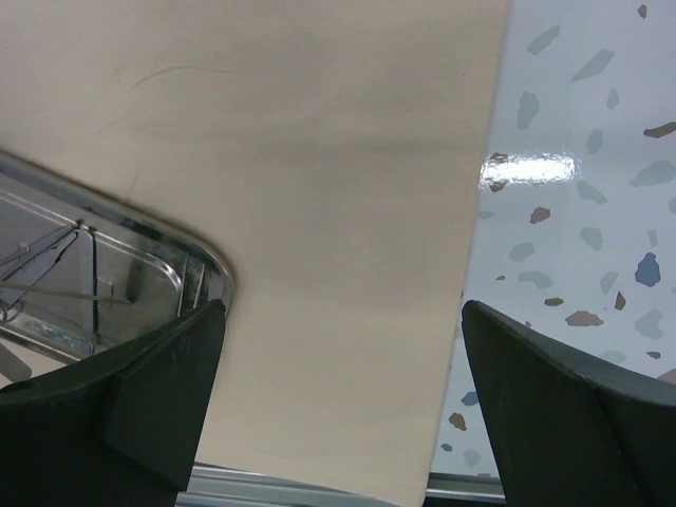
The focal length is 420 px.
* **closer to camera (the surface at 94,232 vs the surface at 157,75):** The surface at 157,75.
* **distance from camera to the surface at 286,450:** 35.2 centimetres.
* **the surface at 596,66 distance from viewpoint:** 18.8 centimetres.
